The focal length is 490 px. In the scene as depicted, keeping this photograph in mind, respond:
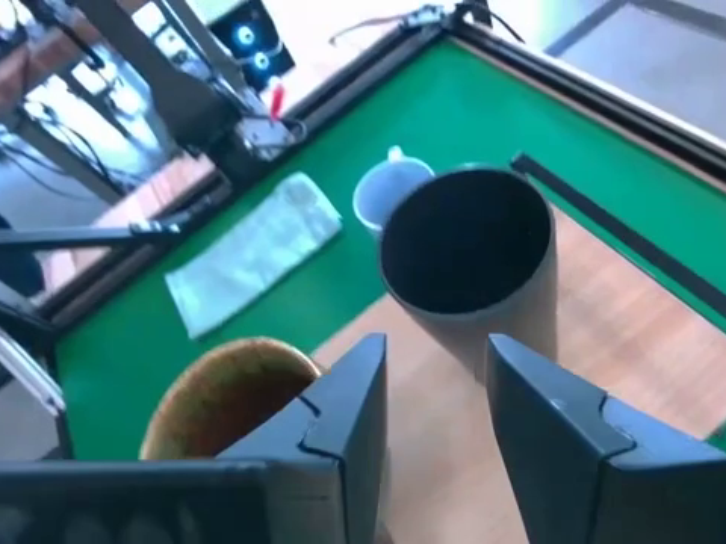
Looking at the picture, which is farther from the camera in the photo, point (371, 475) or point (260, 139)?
point (260, 139)

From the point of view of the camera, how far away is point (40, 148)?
162.7 cm

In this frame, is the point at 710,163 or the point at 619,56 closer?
the point at 710,163

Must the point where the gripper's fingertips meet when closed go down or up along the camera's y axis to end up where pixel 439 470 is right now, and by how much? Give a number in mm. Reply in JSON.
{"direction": "down", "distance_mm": 97}

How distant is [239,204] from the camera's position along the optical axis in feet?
2.343

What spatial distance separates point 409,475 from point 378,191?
0.307 meters

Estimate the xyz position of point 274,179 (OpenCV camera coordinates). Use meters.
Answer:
(-0.124, -0.132, 0.715)

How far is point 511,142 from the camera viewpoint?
0.580 metres

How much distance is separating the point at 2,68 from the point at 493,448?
1.772m

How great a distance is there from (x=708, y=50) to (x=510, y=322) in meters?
1.963

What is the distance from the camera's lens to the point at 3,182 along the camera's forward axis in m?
2.255

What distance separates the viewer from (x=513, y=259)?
0.247m

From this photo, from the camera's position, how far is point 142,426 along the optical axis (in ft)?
1.901

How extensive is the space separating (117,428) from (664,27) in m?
2.107

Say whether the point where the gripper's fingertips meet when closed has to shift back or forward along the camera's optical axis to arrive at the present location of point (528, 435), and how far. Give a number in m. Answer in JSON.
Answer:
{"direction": "back", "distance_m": 0.027}

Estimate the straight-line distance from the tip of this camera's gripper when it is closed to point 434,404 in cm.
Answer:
21.0

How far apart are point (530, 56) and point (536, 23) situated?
5.537ft

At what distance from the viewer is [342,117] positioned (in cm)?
73.0

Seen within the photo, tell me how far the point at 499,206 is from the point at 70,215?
7.002 feet

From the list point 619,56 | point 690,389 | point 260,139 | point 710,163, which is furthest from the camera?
point 619,56

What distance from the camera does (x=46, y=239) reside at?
0.636 meters

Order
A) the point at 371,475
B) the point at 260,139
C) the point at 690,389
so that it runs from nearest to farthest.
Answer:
the point at 371,475 < the point at 690,389 < the point at 260,139

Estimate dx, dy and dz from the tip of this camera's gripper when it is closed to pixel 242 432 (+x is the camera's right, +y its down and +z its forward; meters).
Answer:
(-0.082, 0.066, 0.158)

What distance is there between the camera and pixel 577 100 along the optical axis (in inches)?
22.40

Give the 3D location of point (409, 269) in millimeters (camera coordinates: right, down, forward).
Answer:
(22, -1, 234)

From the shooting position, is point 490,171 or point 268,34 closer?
point 490,171

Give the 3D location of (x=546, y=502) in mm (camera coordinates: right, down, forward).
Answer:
(29, 36, 75)
